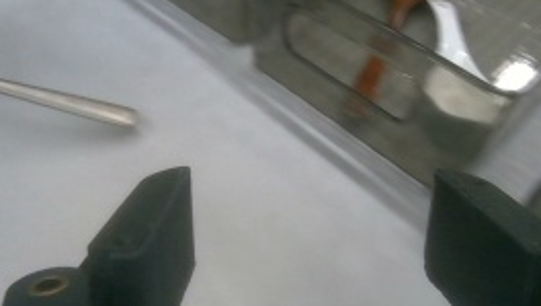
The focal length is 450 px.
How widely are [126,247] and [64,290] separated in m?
0.01

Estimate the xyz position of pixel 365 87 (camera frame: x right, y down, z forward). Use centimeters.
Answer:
(5.6, -3.9, 26.6)

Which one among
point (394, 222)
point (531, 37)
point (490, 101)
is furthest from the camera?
point (531, 37)

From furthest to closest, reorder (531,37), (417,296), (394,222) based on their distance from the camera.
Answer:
(531,37) → (394,222) → (417,296)

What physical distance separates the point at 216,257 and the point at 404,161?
108 millimetres

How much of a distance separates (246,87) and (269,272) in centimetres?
12.3

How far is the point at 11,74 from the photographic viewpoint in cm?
28.9

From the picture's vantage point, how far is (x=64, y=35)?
31.3 centimetres

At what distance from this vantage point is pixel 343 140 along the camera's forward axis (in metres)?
0.25

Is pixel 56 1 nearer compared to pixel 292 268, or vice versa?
pixel 292 268

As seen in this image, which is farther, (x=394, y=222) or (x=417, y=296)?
(x=394, y=222)

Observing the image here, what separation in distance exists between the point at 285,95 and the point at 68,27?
6.61 inches

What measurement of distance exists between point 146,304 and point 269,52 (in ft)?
0.71

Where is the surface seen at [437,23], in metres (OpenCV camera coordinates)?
(0.113, -0.088, 0.305)

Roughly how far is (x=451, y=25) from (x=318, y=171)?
0.446ft

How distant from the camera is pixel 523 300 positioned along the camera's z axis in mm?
69

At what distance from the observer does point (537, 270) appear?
2.65 inches

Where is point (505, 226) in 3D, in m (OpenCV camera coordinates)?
(0.039, 0.012, 0.074)

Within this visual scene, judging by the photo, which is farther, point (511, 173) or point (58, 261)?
point (511, 173)

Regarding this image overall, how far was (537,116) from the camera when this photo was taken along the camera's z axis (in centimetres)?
26.2

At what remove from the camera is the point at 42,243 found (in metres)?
0.21

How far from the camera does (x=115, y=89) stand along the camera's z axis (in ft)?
0.92

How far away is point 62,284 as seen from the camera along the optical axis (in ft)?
0.21
